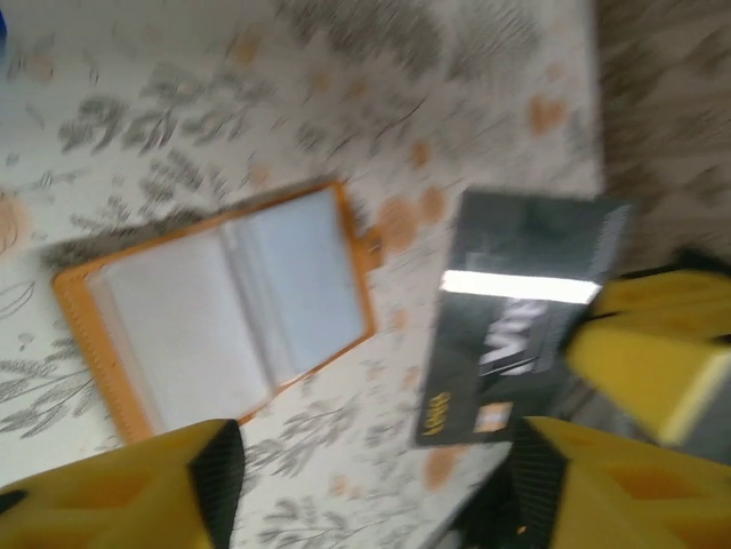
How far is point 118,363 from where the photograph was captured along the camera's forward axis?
0.188m

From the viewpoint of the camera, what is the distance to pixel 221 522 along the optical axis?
0.081m

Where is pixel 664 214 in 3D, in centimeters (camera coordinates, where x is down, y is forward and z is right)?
(-7.6, 54.9, 36.8)

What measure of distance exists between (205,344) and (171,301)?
27mm

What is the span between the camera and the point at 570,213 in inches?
4.74

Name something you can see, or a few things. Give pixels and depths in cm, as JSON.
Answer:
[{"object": "black credit card", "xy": [520, 309], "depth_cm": 13.0}]

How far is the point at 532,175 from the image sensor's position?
0.427 m

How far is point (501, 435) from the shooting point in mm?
148

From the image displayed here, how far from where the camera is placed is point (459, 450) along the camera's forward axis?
382 millimetres

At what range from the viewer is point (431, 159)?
327mm

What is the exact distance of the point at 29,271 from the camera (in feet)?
0.571

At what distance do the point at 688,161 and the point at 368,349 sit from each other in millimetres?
468

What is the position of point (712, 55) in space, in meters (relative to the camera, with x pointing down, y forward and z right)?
(-0.234, 0.471, 0.366)

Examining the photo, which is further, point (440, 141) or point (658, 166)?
point (658, 166)

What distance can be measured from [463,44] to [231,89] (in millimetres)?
203

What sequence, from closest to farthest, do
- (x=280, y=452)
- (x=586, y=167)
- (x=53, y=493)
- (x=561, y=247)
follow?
(x=53, y=493) → (x=561, y=247) → (x=280, y=452) → (x=586, y=167)

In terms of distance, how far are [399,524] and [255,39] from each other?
339 mm

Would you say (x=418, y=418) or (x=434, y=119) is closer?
(x=418, y=418)
